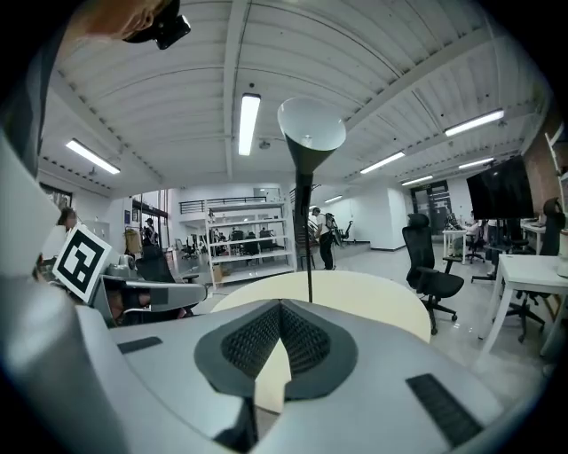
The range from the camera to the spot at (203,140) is 2.01 m.
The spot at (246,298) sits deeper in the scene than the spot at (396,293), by 0.21 m.
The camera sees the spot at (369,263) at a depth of 3.43 m.
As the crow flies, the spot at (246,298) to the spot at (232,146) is 2.77 m.
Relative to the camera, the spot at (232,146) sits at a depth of 2.37 m.
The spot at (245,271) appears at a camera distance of 3.41 m.
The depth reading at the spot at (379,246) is 4.50 m.
